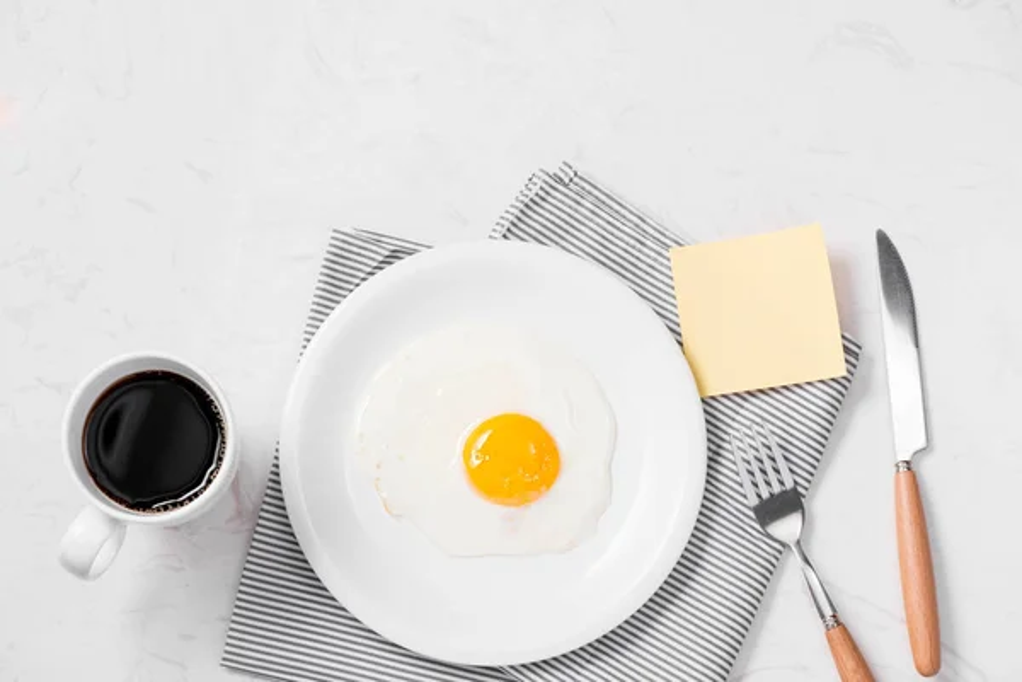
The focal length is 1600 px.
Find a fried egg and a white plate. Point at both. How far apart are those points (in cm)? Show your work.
Fried egg: at (488, 444), depth ~ 78.6 cm
White plate: at (496, 583), depth ~ 79.2 cm
Difference in the image plane ~ 7.0 cm
Depth difference = 79.2 - 78.6 = 0.6 cm
Total distance = sqrt(difference in the image plane**2 + depth difference**2) = sqrt(7.0**2 + 0.6**2) = 7.0 cm
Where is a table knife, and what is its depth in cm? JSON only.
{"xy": [905, 452], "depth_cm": 81.8}
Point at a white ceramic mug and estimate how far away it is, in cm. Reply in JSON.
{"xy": [104, 510], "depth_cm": 71.6}
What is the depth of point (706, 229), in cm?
84.1
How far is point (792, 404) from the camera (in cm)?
81.3
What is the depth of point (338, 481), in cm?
79.1
